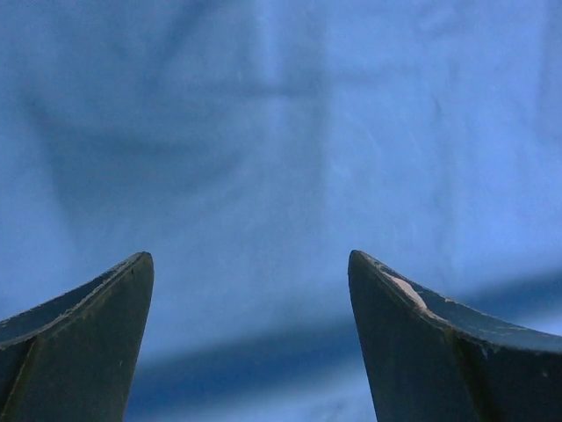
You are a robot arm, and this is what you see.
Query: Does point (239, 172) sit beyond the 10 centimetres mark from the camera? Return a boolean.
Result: true
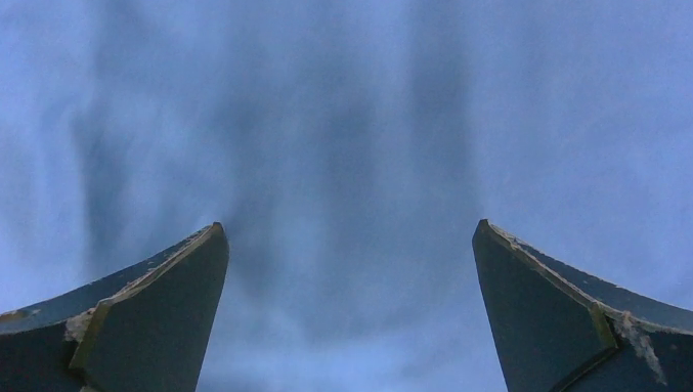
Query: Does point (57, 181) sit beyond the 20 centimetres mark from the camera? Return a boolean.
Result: false
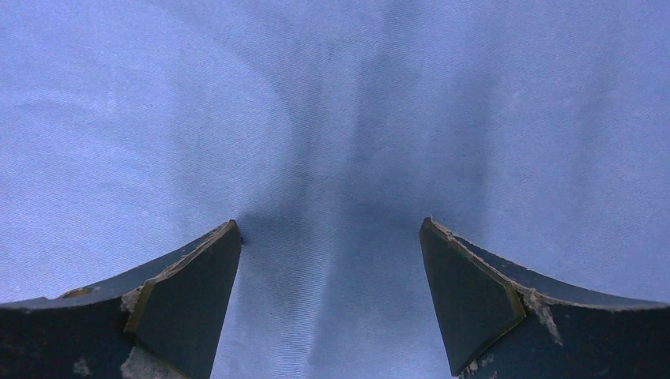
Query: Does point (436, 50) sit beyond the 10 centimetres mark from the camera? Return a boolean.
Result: true
